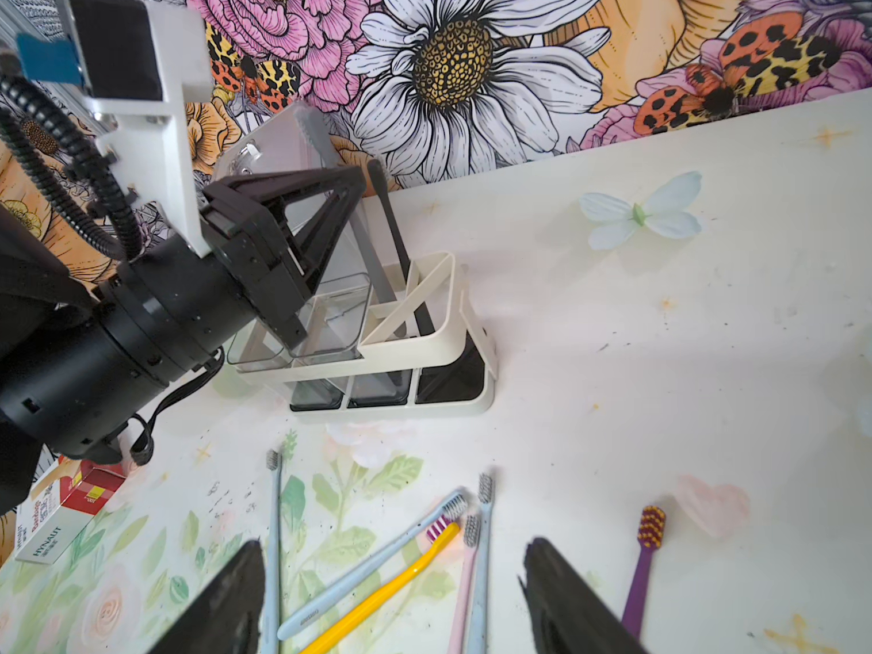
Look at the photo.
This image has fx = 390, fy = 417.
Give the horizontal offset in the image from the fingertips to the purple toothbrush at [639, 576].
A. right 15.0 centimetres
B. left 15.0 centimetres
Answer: A
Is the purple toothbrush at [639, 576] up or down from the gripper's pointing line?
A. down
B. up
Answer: A
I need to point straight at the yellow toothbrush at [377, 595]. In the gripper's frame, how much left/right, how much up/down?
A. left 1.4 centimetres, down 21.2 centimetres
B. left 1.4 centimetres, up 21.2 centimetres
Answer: A
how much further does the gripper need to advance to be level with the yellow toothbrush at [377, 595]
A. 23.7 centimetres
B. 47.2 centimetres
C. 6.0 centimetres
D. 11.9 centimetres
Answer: D
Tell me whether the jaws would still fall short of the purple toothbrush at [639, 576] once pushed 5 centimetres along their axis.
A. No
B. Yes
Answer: B
